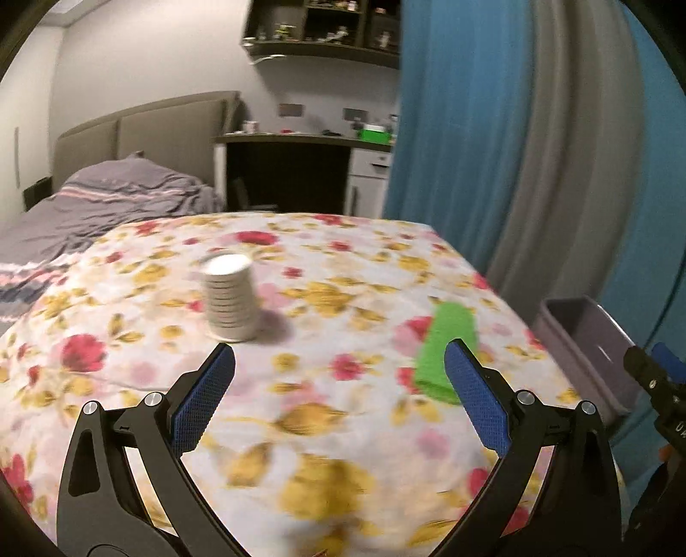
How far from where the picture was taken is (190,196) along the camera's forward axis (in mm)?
1117

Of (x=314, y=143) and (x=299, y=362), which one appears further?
(x=314, y=143)

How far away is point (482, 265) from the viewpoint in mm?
605

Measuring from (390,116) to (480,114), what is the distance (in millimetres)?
1203

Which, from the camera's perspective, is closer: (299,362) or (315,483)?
(315,483)

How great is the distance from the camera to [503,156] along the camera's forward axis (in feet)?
1.588

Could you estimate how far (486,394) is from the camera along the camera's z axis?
7.1 cm

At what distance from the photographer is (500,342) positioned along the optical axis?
28.3 cm

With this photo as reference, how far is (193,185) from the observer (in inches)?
47.52

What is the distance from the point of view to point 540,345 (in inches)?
10.90

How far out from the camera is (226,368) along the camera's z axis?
10.0 cm

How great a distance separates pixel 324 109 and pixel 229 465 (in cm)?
191.6

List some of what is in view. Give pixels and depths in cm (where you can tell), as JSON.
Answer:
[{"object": "floral cloth", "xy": [300, 450], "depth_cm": 16.0}, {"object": "grey cover", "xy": [107, 202]}, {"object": "desk", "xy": [300, 172], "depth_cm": 141.1}, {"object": "green sponge-like roll", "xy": [444, 330], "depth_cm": 25.5}, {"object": "white ribbed cup", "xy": [230, 297], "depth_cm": 22.5}]

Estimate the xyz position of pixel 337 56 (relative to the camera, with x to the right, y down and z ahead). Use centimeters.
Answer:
(-2.5, -145.8, 129.9)

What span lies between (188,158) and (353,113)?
3.762 feet

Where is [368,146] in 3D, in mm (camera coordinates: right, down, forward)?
(144, -655, 1229)

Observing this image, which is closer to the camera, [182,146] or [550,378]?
[550,378]

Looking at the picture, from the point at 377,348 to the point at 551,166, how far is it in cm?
48.1
